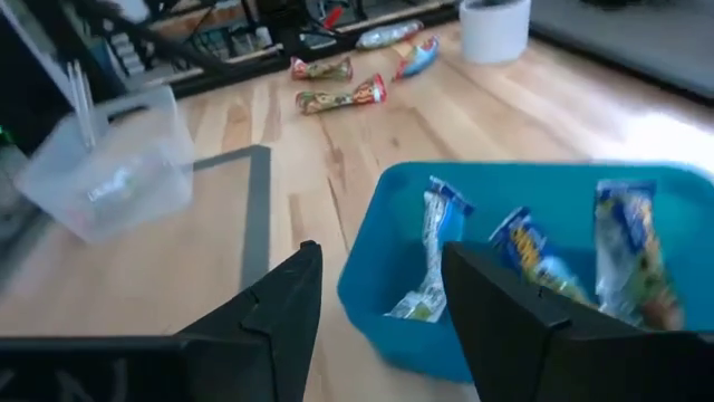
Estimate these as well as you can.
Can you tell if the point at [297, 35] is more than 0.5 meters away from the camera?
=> Yep
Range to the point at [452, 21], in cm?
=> Approx. 71.1 centimeters
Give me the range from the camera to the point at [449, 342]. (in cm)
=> Approx. 17.2 centimeters
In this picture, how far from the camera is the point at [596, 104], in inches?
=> Approx. 15.3 inches
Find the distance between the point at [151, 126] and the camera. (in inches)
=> Approx. 23.5 inches
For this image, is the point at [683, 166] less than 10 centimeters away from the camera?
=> Nope
